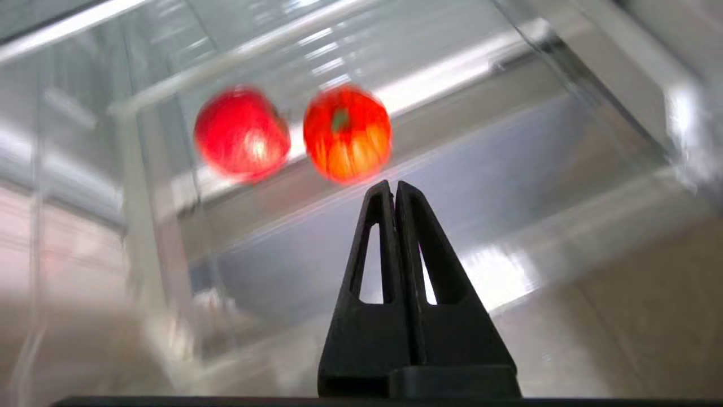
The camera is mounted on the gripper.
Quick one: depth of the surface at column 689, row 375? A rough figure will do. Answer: 91 cm
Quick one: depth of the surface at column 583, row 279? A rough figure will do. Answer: 104 cm
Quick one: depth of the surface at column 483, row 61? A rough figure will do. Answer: 40 cm
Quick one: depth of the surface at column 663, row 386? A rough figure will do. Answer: 91 cm
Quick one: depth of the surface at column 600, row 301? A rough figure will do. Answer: 101 cm
